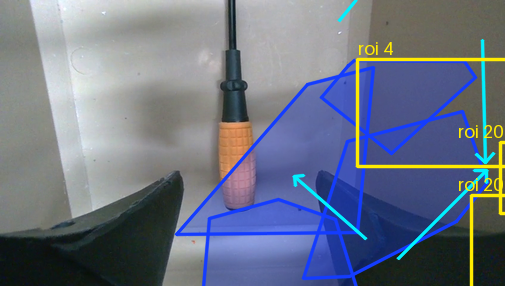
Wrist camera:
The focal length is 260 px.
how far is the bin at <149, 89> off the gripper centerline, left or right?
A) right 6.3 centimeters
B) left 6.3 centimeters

B)

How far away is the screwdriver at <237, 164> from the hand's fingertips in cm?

1.3 centimeters

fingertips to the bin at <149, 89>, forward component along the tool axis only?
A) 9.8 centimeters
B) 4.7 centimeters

B)

